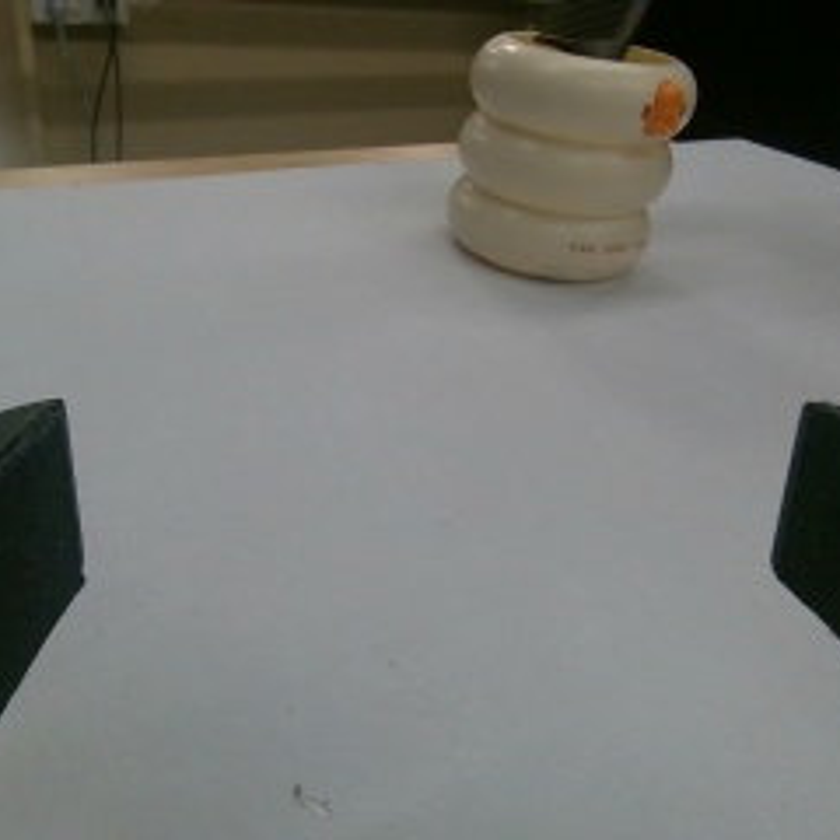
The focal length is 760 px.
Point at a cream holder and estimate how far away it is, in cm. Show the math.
Pixel: (575, 124)
Edges: (549, 279), (587, 62)
Size in the image = sqrt((587 - 549)^2 + (279 - 62)^2) = 220 px
Physical size: about 9.4 cm
Depth = focal length * physical size / size in the image = 760 * 9.4 / 220 = 32.5 cm
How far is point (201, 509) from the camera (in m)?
0.211
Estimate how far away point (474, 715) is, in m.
0.165
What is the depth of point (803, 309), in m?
0.376
